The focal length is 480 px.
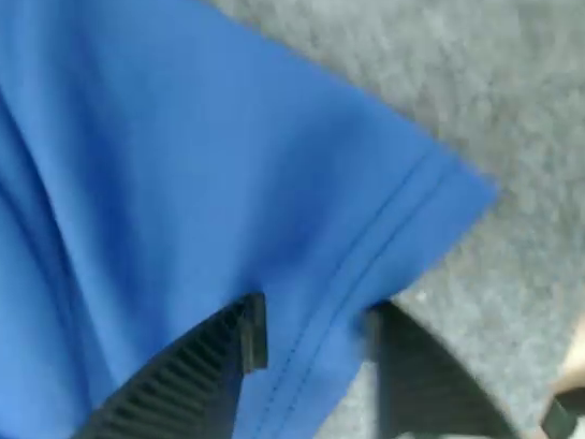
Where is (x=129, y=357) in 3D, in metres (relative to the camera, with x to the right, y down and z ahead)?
(-0.042, 0.036, 0.126)

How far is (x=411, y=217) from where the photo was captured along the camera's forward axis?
111mm

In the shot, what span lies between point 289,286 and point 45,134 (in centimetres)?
6.4

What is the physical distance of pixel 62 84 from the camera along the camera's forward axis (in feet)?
0.335

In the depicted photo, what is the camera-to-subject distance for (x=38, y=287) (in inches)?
4.64

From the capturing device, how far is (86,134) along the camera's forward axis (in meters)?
0.106

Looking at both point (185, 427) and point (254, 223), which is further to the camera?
point (254, 223)

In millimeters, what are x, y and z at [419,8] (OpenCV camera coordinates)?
(26, -43, 100)

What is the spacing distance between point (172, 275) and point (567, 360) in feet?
0.370

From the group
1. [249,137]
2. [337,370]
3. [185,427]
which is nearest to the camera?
[185,427]

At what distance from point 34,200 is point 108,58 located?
0.125 ft

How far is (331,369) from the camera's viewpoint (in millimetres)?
126

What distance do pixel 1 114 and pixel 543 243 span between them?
0.129 m

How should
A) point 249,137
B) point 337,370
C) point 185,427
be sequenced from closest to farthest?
point 185,427 < point 249,137 < point 337,370

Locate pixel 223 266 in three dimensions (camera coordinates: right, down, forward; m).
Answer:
(-0.017, 0.012, 0.118)

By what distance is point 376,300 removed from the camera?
118 mm

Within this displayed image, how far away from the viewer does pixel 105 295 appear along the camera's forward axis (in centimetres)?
11.9

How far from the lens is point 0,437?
0.440 feet

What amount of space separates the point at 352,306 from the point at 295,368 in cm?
2.4

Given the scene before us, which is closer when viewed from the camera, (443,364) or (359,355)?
(443,364)

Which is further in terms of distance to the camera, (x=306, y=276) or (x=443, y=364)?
(x=306, y=276)

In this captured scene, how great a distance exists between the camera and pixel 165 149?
108mm

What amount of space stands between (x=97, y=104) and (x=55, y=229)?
33 millimetres
